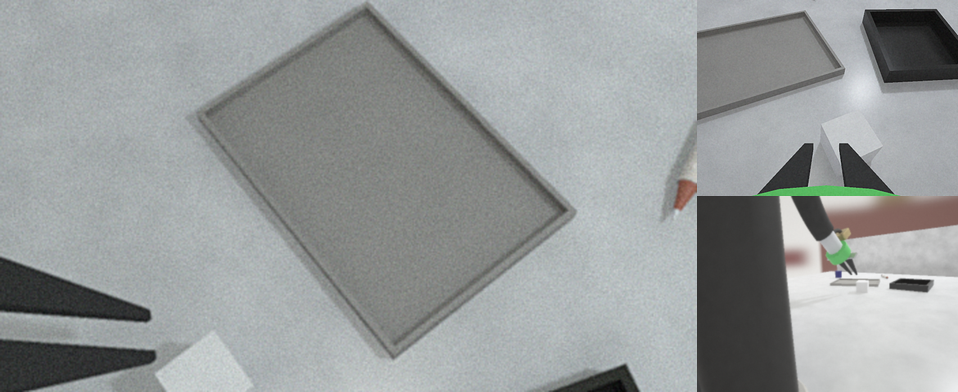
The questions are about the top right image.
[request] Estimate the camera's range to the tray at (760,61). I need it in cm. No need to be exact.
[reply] The tray at (760,61) lies at roughly 28 cm from the camera.
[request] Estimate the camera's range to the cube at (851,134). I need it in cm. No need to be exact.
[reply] The cube at (851,134) lies at roughly 18 cm from the camera.
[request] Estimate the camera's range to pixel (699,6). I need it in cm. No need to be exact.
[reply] Pixel (699,6) lies at roughly 36 cm from the camera.
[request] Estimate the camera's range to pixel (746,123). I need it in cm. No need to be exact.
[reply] Pixel (746,123) lies at roughly 22 cm from the camera.
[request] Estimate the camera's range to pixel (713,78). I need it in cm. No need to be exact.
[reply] Pixel (713,78) lies at roughly 26 cm from the camera.
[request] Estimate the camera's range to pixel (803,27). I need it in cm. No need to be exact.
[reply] Pixel (803,27) lies at roughly 33 cm from the camera.
